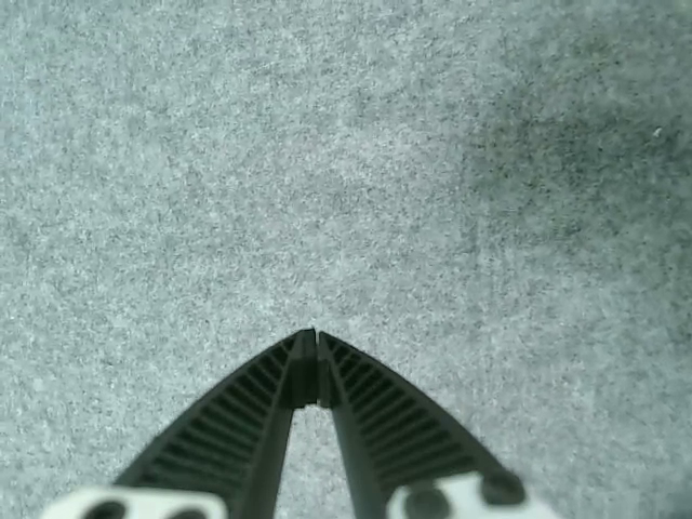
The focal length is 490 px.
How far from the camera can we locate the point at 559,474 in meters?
0.23

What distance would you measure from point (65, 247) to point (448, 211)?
230 millimetres

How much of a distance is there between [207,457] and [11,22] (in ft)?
1.09

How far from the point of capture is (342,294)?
0.25 metres

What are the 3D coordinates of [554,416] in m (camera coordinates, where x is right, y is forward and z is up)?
(0.097, 0.227, -0.072)

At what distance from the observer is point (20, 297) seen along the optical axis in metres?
0.31

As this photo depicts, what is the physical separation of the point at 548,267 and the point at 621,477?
0.10 m

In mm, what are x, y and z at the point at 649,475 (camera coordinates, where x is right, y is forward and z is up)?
(136, 217, -96)

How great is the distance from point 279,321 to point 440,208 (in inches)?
4.09

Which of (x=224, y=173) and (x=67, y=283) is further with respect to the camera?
(x=67, y=283)

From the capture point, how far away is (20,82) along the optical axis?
0.980ft

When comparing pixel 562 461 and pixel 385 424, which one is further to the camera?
pixel 562 461

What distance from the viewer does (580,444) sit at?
225mm

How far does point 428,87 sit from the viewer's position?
0.760 ft

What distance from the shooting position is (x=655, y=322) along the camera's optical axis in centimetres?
21.4

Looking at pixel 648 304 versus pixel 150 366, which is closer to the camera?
pixel 648 304

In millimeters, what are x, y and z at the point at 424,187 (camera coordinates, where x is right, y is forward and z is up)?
(39, 236, 35)

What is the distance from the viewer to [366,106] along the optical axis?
0.24m

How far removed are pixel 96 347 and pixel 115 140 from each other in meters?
0.12

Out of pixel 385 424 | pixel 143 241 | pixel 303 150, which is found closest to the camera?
pixel 385 424

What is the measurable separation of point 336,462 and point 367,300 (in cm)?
8.9

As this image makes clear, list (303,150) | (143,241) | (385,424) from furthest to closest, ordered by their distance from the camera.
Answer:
(143,241)
(303,150)
(385,424)

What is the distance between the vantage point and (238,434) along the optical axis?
0.303 feet
